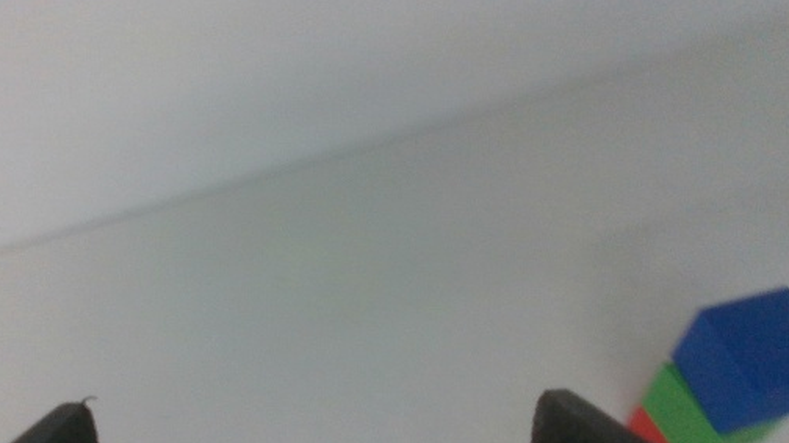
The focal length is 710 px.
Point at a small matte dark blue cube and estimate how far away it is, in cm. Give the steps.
Location: (734, 348)
Opposite edges: (726, 302), (757, 422)
Apparent size = sqrt((757 - 726)^2 + (422 - 302)^2) = 124 px
True size ≈ 6.3 cm
Depth = focal length * true size / apparent size = 710 * 6.3 / 124 = 36.1 cm
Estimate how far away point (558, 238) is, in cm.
58.3
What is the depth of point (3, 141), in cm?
55.2
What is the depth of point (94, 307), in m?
0.60
